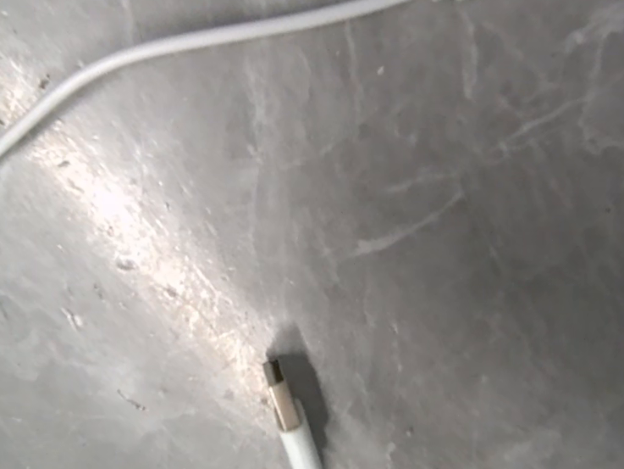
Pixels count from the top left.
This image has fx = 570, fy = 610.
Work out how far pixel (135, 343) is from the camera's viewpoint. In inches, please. 5.5 in
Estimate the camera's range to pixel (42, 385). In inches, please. 5.7 in
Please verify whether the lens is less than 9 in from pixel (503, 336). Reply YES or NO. YES
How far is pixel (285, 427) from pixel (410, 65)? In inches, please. 3.4 in
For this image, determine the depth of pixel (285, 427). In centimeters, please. 14.4 cm
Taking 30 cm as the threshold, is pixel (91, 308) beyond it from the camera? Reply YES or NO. NO
